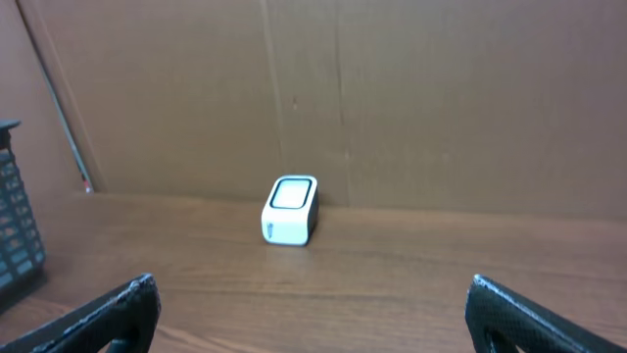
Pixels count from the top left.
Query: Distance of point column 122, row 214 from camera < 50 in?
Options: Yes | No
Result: Yes
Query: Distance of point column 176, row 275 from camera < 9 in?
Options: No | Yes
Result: No
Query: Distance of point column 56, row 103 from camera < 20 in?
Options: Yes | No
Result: No
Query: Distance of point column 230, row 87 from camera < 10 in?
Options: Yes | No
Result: No
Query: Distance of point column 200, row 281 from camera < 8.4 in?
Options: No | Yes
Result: No
